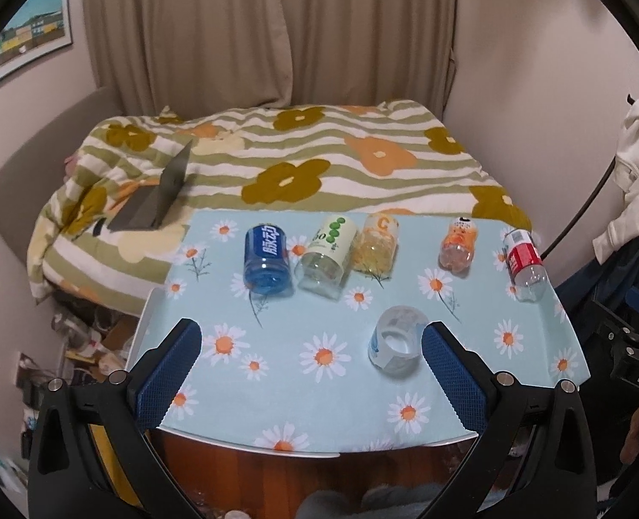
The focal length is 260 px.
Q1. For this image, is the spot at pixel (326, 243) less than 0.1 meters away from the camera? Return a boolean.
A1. false

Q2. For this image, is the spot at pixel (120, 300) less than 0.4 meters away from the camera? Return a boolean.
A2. false

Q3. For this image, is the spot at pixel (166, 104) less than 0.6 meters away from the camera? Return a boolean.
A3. false

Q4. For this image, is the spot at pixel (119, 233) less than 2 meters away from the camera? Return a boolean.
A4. true

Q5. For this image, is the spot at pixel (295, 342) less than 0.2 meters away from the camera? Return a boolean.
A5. false

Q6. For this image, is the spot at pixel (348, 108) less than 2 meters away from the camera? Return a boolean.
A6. true

